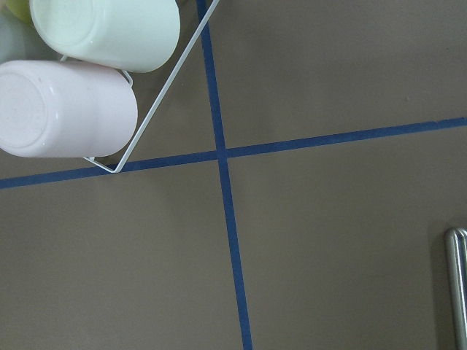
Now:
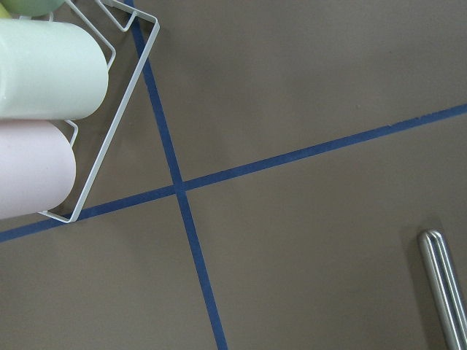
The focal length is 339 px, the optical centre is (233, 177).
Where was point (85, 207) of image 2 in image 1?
[129, 160]
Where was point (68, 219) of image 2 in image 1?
[112, 169]
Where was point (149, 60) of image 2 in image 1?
[208, 24]
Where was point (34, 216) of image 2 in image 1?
[80, 162]
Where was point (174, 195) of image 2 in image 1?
[216, 161]
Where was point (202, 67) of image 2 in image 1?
[260, 38]
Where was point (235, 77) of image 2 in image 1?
[290, 53]
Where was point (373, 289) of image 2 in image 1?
[393, 277]
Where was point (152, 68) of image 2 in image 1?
[210, 32]
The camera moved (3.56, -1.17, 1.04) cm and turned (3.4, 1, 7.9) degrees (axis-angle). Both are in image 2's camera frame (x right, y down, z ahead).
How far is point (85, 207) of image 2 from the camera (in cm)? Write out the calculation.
Same point in image 1: (129, 160)
Lens distortion: small
Without the rotation = (129, 160) rotated by (-3.4, -1, -7.9) degrees = (123, 195)
Disparity in x = 123 - 85 = 38 px
Pixels from centre = 123 - 233 = -110 px
Depth = (focal length * move right - pixels from centre * move ahead) / disparity = (339 * 3.56 - (-110) * 1.04) / 38 = (1206.84 - (-114.4)) / 38 = 1321.24 / 38 = 34.8 cm
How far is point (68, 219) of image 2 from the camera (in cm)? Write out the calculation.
Same point in image 1: (112, 169)
Lens distortion: small
Without the rotation = (112, 169) rotated by (-3.4, -1, -7.9) degrees = (107, 206)
Disparity in x = 107 - 68 = 39 px
Pixels from centre = 107 - 233 = -126 px
Depth = (focal length * move right - pixels from centre * move ahead) / disparity = (339 * 3.56 - (-126) * 1.04) / 39 = (1206.84 - (-131.04)) / 39 = 1337.88 / 39 = 34.3 cm
